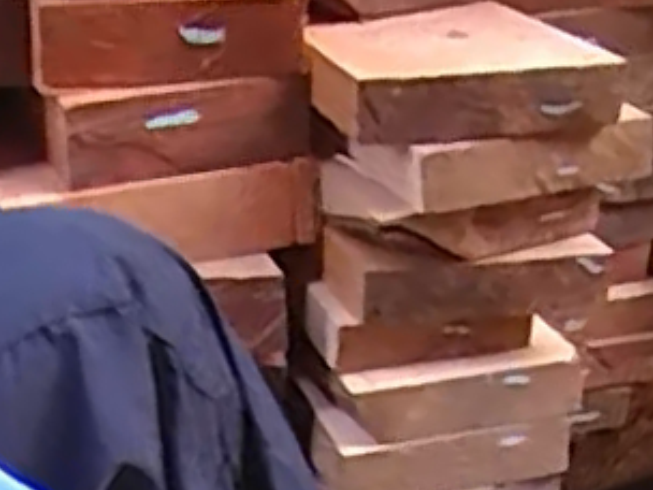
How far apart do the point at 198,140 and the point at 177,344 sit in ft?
0.621

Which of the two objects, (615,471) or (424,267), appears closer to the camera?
(424,267)

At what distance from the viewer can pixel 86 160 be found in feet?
1.833

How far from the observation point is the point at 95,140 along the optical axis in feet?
1.826

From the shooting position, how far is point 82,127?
554 millimetres

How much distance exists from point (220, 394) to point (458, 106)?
0.184 metres

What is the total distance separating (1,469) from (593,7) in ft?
1.565

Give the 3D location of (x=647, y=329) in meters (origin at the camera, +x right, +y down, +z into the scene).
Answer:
(0.203, 0.054, 0.782)

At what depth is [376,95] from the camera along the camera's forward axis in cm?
53.7

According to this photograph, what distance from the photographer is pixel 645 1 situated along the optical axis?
2.374 feet

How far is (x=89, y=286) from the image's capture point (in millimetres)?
388

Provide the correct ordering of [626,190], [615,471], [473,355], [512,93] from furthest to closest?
1. [615,471]
2. [626,190]
3. [473,355]
4. [512,93]

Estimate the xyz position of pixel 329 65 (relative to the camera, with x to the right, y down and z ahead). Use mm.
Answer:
(2, -81, 564)

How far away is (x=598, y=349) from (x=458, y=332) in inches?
8.13

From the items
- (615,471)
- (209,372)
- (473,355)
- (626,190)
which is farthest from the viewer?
(615,471)

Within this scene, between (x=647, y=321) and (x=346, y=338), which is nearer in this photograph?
(x=346, y=338)

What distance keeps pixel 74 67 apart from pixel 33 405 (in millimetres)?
216

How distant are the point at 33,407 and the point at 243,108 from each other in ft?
0.809

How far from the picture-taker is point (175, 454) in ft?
1.327

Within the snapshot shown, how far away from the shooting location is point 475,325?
0.599 meters

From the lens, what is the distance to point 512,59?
0.572m

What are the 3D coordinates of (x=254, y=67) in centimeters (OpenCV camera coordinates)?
(-3.3, -8.3, 58.5)
